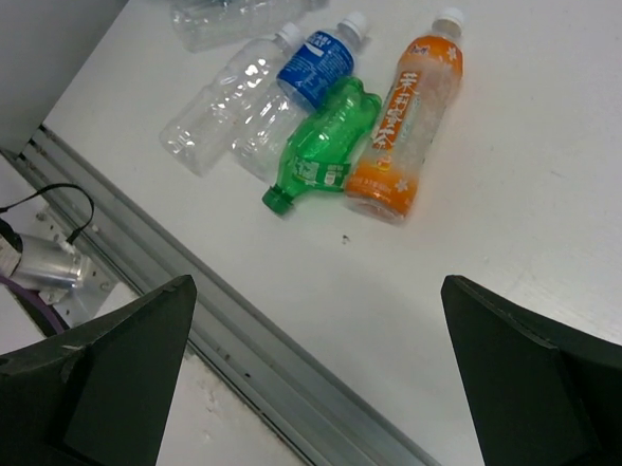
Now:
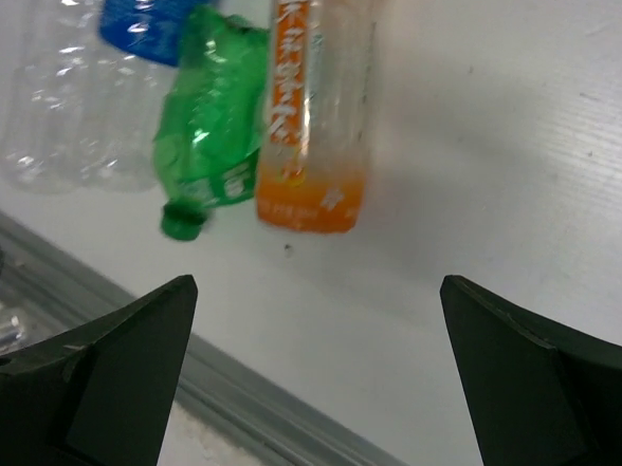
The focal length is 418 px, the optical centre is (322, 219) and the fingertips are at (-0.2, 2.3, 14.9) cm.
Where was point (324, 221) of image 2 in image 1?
[393, 197]
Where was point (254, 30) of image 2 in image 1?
[373, 96]
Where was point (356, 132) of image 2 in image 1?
[422, 157]
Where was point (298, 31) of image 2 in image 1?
[407, 95]
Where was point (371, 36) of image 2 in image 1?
[443, 112]
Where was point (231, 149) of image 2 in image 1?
[336, 155]
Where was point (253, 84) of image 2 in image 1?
[362, 124]
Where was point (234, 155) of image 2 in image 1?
[337, 159]
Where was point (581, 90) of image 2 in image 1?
[552, 169]
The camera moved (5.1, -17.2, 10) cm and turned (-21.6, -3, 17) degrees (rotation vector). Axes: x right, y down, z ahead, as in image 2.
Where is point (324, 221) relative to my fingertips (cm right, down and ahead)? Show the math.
In image 1: (393, 197)
Lens distortion: small
Corrected for the turn = (393, 197) rotated by (21.6, 3, -17) degrees = (389, 2)
Shift in y = 2 - 221 = -219 px
Pixels from centre = 2 - 219 = -217 px
Depth = (focal length * move down - pixels from centre * move ahead) / shift = (418 * (-17.2) - (-217) * 10) / (-219) = (-7189.6 - (-2170)) / (-219) = -5019.6 / (-219) = 22.9 cm
Right of the camera = (x - centre x) * depth / focal length = (324 - 322) * 22.9 / 418 = 0.1 cm
Down from the camera = (y - centre y) * depth / focal length = (221 - 219) * 22.9 / 418 = 0.1 cm
From the fingertips = (right, down, depth) - fingertips = (0.1, 0.1, 22.9) - (-0.2, 2.3, 14.9) = (0.3, -2.2, 8.0) cm
Between the fingers? no
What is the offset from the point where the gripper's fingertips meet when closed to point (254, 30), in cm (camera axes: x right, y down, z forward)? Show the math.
In image 1: (373, 96)
Lens distortion: small
Corrected for the turn = (373, 96) rotated by (21.6, 3, -17) degrees = (335, -123)
Shift in y = -123 - 30 = -153 px
Pixels from centre = -123 - 219 = -342 px
Depth = (focal length * move down - pixels from centre * move ahead) / shift = (418 * (-17.2) - (-342) * 10) / (-153) = (-7189.6 - (-3420)) / (-153) = -3769.6 / (-153) = 24.6 cm
Right of the camera ≈ -4.1 cm
Down from the camera ≈ -11.3 cm
From the fingertips = (right, down, depth) - fingertips = (-4.1, -11.3, 24.6) - (-0.2, 2.3, 14.9) = (-3.9, -13.6, 9.7) cm
Between the fingers? no
